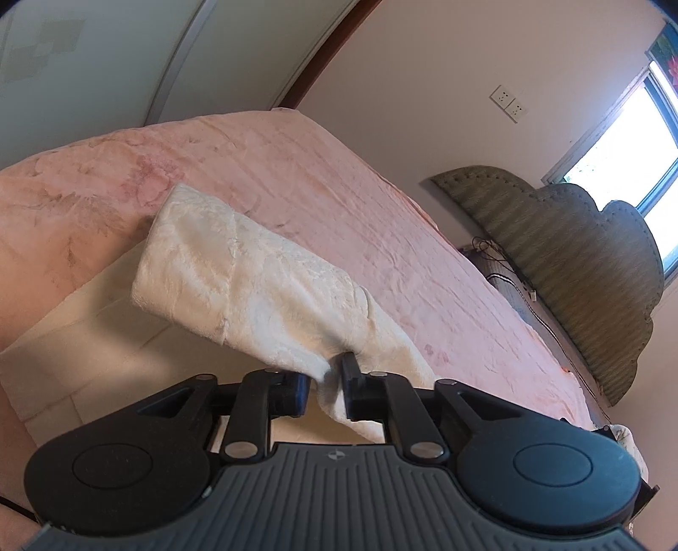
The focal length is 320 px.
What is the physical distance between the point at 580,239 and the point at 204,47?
5.653 feet

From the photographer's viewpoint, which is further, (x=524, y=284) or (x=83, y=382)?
(x=524, y=284)

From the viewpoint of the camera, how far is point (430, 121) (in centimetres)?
124.3

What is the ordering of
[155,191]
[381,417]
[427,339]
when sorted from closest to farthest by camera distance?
[381,417] → [155,191] → [427,339]

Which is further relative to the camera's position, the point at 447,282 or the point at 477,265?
the point at 477,265

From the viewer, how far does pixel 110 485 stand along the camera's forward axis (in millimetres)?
40

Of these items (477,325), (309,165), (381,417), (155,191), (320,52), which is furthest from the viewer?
(320,52)

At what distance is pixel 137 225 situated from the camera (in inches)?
8.00

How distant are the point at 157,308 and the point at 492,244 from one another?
1485mm

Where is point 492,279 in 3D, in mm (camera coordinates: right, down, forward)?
(597, -25, 1116)

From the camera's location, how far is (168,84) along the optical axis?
599 millimetres

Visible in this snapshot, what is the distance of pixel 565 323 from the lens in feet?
4.748

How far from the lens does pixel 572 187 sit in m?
1.140

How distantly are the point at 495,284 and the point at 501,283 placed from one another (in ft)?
0.104

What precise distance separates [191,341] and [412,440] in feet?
0.520

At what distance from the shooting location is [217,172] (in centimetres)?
30.0

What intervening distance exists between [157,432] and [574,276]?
1793 millimetres

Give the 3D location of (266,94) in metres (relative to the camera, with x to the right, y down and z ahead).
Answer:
(-0.298, -0.810, 1.151)

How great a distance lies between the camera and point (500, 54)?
0.992 m

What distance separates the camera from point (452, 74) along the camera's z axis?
1110mm

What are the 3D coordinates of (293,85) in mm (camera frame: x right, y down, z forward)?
(-203, -942, 1274)

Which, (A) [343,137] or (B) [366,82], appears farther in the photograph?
(A) [343,137]

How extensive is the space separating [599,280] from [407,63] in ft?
4.797
